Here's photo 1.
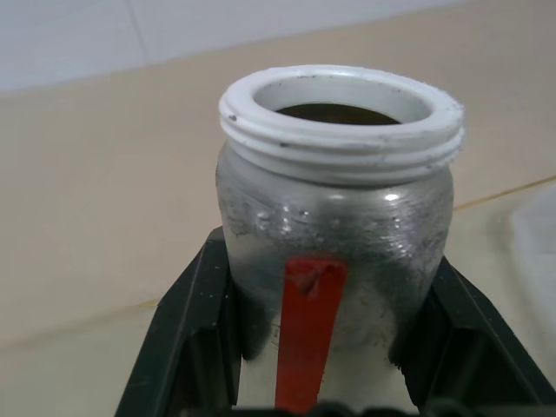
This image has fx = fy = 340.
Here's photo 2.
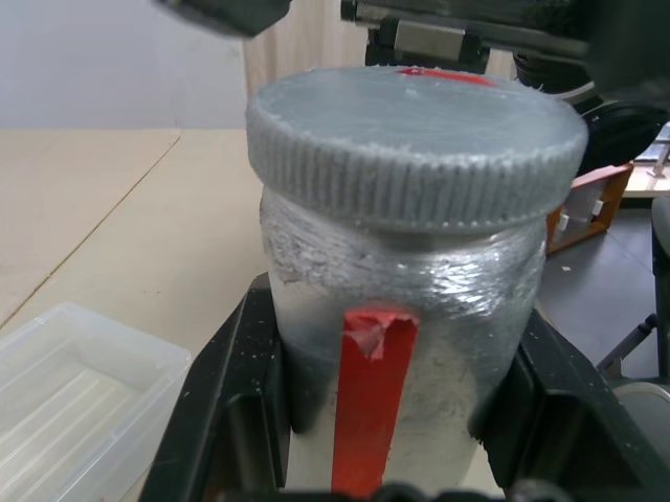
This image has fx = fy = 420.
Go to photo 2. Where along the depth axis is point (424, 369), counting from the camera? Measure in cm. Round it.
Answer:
Relative to the camera, point (424, 369) sits at a depth of 6 cm.
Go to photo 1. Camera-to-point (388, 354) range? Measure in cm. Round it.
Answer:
Measured from the camera, point (388, 354) is 7 cm away.
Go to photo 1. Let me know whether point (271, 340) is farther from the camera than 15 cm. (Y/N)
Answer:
N
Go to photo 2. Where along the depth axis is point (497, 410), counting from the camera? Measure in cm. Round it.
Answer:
From where the picture was taken, point (497, 410) is about 7 cm away.
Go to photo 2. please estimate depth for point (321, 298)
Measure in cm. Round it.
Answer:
Along the camera's viewing axis, point (321, 298) is 6 cm out.
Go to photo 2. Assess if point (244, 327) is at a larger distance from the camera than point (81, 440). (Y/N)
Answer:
N
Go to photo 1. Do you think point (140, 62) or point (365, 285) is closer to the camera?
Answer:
In the depth comparison of point (140, 62) and point (365, 285), the closer one is point (365, 285).
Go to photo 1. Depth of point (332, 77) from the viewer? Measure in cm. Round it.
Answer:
The distance between the lens and point (332, 77) is 7 cm.
